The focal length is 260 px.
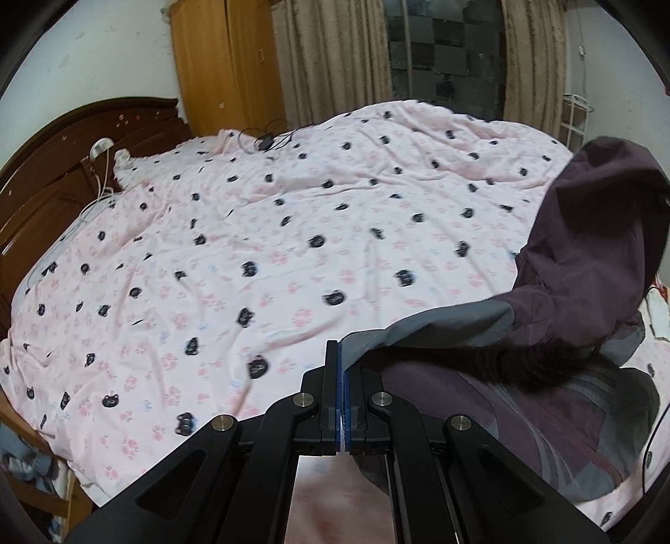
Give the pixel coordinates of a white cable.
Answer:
[107, 162]

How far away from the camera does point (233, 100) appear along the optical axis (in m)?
1.125

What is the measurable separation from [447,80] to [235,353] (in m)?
2.208

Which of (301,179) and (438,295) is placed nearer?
(438,295)

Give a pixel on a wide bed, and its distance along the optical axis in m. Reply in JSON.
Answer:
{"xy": [260, 234], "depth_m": 0.521}

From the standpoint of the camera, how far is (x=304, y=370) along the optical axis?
0.289 metres

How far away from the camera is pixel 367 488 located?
0.182 meters

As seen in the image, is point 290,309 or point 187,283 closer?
point 290,309

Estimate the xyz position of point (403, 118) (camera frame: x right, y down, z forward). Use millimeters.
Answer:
(222, -539, 700)

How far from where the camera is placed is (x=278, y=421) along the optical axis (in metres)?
0.067

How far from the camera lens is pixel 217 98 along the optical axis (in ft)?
3.658

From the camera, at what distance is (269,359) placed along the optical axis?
30.0cm

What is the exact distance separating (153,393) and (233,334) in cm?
14.8

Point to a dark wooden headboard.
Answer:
[46, 176]

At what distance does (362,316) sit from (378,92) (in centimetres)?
184.7

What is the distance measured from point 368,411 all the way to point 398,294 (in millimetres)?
313

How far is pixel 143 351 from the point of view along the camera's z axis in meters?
0.299

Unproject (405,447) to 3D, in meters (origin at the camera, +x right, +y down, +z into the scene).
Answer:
(0.019, 0.043, 0.056)

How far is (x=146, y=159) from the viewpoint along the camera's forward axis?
0.865 metres
